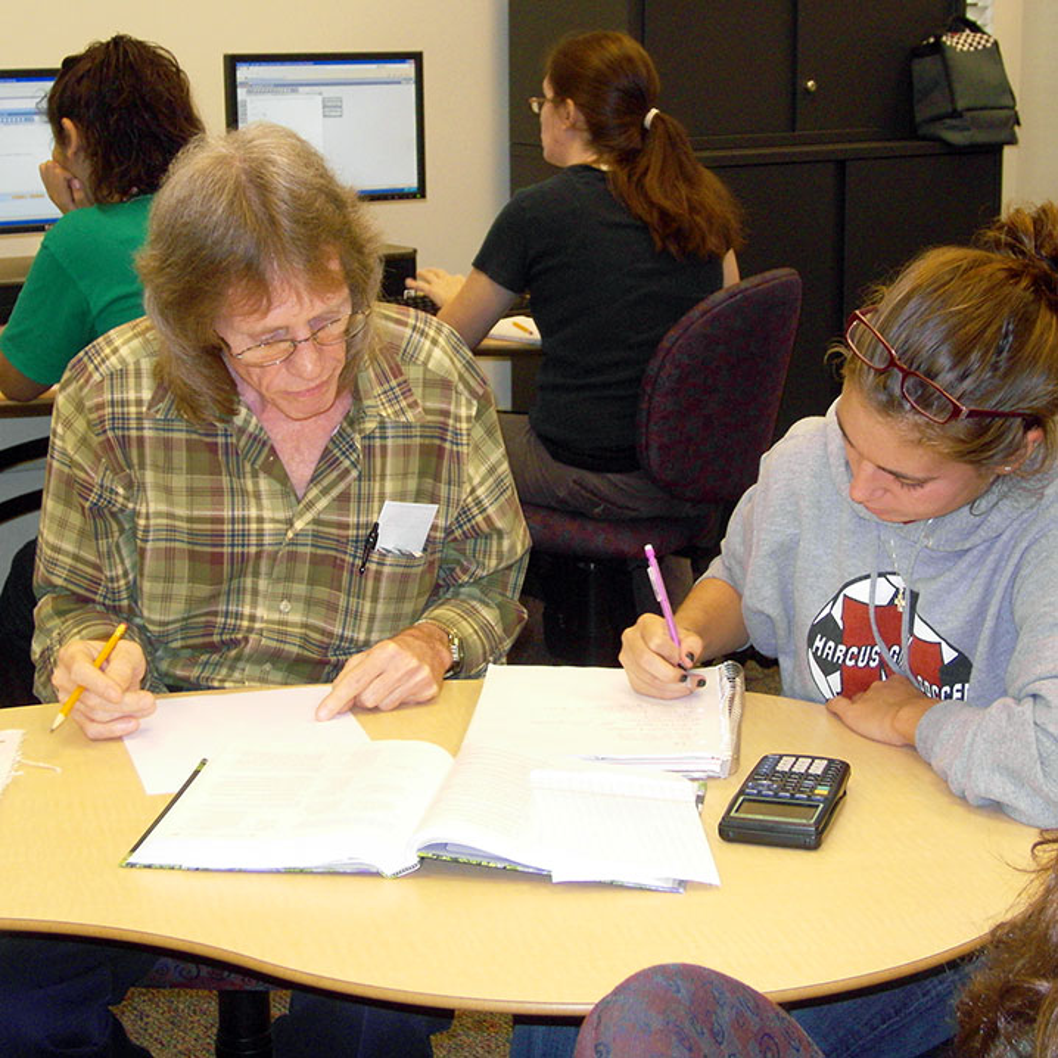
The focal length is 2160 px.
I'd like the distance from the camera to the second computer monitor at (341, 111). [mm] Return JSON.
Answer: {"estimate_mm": 3277}
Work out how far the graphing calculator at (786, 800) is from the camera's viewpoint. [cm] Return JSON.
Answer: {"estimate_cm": 160.1}
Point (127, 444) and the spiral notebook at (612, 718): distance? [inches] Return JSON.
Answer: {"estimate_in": 20.0}
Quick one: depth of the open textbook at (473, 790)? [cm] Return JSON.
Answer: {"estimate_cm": 159.0}
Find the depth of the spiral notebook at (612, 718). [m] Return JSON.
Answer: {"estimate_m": 1.736}
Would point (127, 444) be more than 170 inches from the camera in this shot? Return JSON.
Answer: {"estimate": false}
